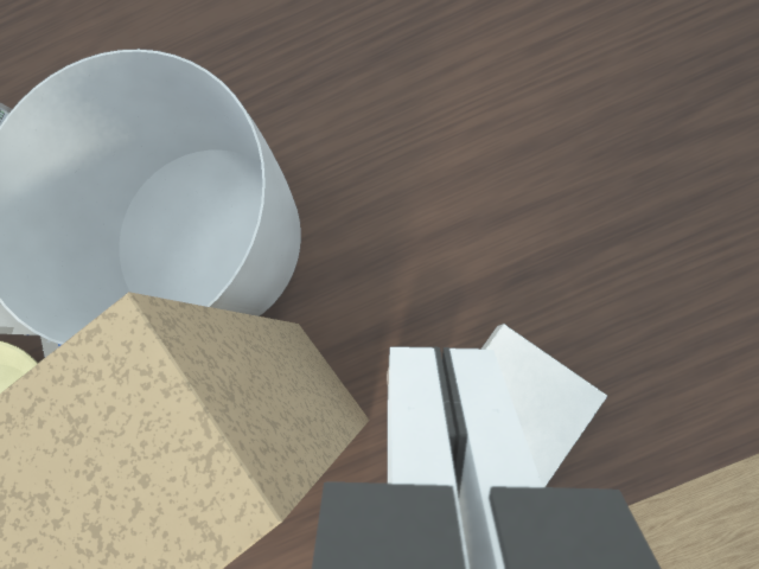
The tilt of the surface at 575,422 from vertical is 90 degrees.
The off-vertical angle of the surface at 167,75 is 3 degrees.
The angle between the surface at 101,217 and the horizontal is 82 degrees.
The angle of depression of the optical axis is 80 degrees.
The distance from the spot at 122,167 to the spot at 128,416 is 30 centimeters.
